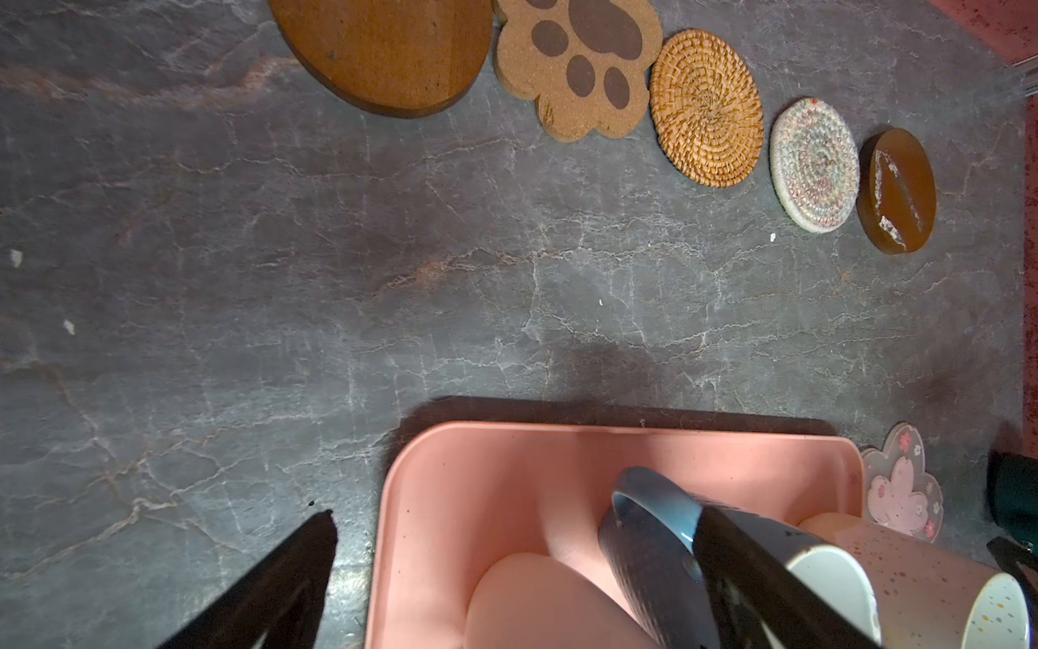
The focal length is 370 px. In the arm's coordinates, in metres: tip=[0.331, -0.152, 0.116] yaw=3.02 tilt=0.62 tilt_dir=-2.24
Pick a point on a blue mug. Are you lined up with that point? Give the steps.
Blue mug: pixel (639, 550)
Where the gripper would land if lowered vertically: (443, 440)
Gap right in the image ≈ 0.092 m
Gap up in the image ≈ -0.051 m
Image right, in the arm's axes = (cos(yaw), sin(yaw)) = (cos(3.02), sin(3.02)) = (-0.993, 0.121)
Image up, in the arm's axes = (-sin(yaw), cos(yaw)) = (-0.121, -0.993)
Move = gap right · image right + gap up · image up = 0.092 · (-0.993, 0.121) + (-0.051) · (-0.121, -0.993) = (-0.085, 0.062) m
Goal = tip + move = (0.331, -0.152) + (-0.085, 0.062) = (0.246, -0.090) m
Distance to move = √((-0.085)² + 0.062²) = 0.105 m
Lined up (within 0.02 m)? 0.105 ≥ 0.02, so no
